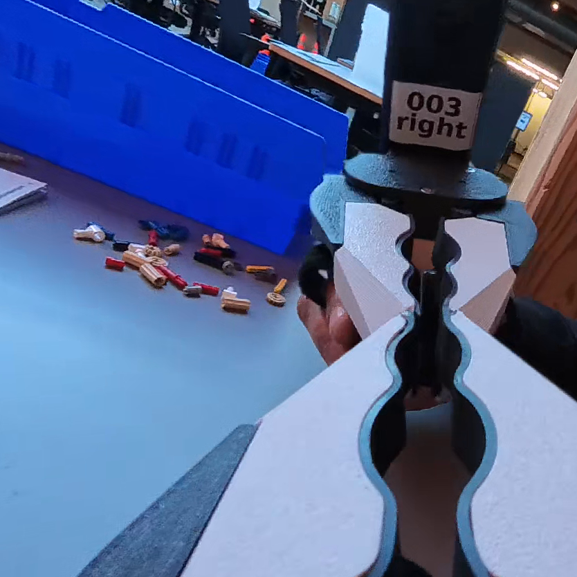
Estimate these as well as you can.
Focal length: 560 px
Q1. What's the z-distance of point (243, 255) from the camera? A rough figure will do.
A1. 46 centimeters

Q2. What's the z-distance of point (272, 68) from the camera? A rough figure will do.
A2. 343 centimeters

Q3. What's the z-distance of point (416, 553) from the camera? A rough figure will do.
A3. 22 centimeters

Q4. What's the z-distance of point (501, 308) from the camera? A rough figure will do.
A4. 17 centimeters

Q5. What's the z-distance of point (202, 97) from the camera? A rough figure will do.
A5. 45 centimeters

Q6. What's the z-distance of point (366, 181) from the camera? A rough figure will do.
A6. 24 centimeters

Q7. I'd like to know the distance between point (272, 68) and point (501, 308). A rough figure will do.
A7. 347 centimeters

